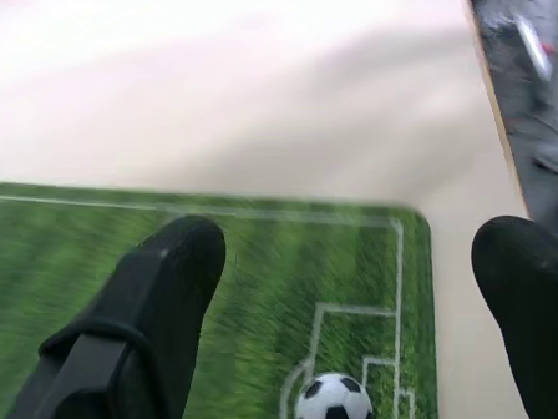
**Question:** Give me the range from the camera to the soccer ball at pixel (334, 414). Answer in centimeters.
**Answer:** 13.8 cm

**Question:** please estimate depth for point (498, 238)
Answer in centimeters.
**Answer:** 9.3 cm

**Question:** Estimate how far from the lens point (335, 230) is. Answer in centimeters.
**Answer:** 22.2 cm

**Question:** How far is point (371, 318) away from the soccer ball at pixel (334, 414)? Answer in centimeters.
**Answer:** 5.1 cm

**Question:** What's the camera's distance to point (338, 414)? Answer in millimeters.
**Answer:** 138 mm

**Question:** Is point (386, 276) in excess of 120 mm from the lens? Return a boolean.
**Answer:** true

